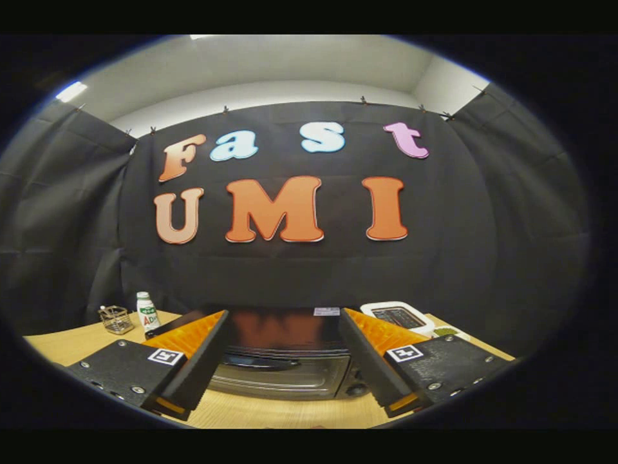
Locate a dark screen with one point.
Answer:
[398, 316]

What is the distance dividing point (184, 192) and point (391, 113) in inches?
43.64

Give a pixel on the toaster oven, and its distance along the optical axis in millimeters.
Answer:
[282,361], 201 millimeters

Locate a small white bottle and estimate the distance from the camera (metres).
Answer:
[147, 311], 0.420 metres

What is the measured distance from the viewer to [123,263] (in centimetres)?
79.5

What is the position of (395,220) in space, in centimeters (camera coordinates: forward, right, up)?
(76.5, 33.5, 5.2)

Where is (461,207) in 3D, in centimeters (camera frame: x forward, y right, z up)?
(76.6, 69.6, 13.5)

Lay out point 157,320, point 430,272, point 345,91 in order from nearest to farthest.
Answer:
1. point 157,320
2. point 430,272
3. point 345,91

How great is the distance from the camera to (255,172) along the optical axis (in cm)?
81.9

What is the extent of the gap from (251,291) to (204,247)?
0.944ft

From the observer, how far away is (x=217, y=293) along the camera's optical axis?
76.4 cm

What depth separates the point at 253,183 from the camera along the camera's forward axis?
2.631 feet

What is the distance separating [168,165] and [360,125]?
0.963 m

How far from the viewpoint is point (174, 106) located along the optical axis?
3.735ft

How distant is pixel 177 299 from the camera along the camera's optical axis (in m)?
0.792

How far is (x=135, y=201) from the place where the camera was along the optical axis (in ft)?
2.681

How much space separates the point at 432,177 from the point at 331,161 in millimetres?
462

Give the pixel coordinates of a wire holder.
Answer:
(116,319)

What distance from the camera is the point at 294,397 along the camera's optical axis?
21.8 centimetres

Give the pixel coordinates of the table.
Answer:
(67, 345)

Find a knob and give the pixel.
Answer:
(356, 388)

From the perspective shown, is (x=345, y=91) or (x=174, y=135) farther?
(x=345, y=91)

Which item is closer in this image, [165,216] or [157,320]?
[157,320]
